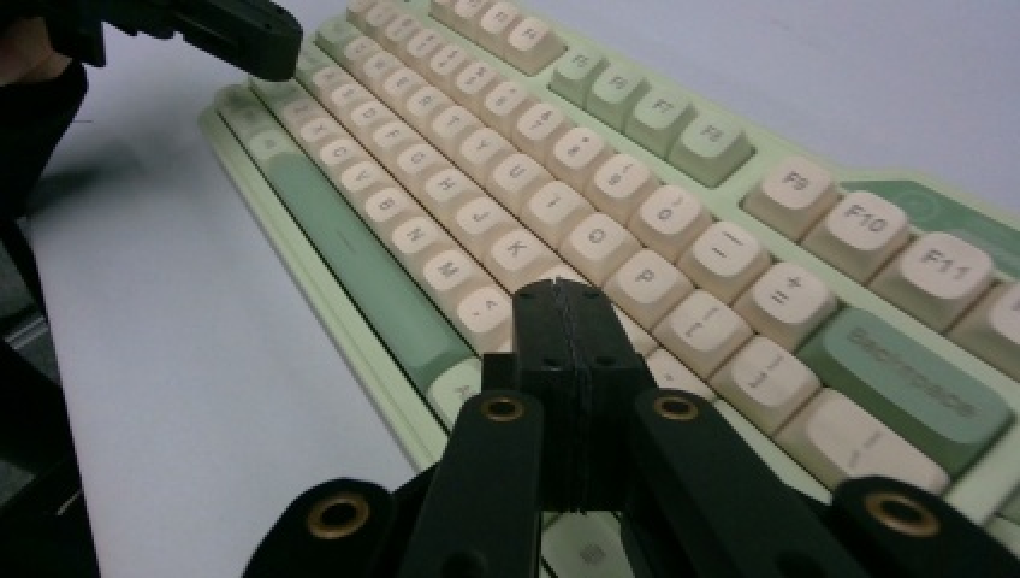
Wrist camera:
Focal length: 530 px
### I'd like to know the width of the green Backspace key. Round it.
2 cm.

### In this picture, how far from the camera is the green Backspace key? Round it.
11 cm.

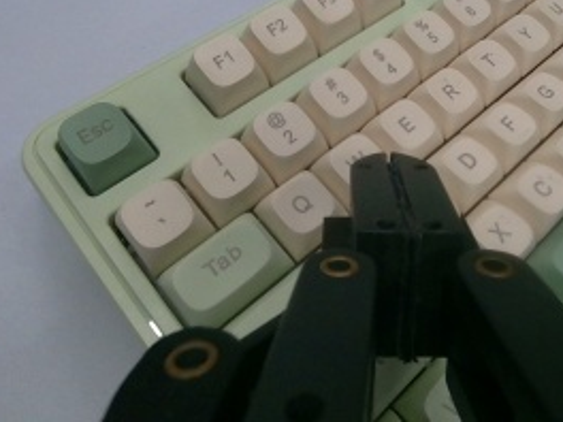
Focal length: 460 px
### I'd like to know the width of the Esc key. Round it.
2 cm.

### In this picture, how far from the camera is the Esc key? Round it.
11 cm.

